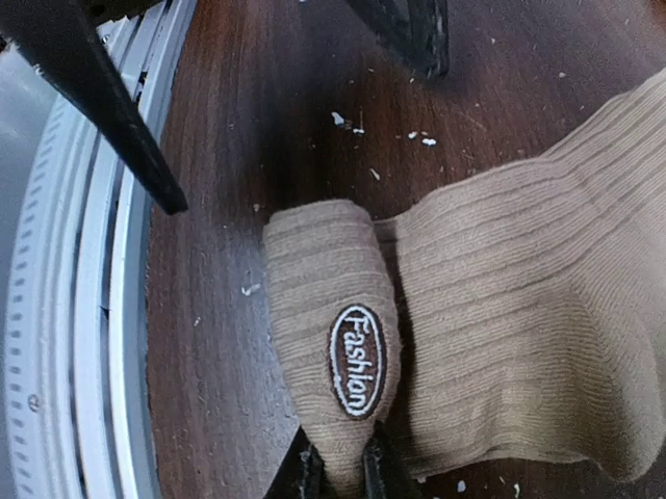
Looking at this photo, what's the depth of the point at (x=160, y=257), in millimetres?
Looks like 139 mm.
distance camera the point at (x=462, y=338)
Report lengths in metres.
I'd estimate 0.092 m.
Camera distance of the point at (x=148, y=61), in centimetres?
Somewhere near 19.4 cm.
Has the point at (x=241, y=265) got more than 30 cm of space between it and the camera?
No
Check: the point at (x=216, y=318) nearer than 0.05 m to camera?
No
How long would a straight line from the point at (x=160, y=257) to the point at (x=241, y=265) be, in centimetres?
4.2 cm
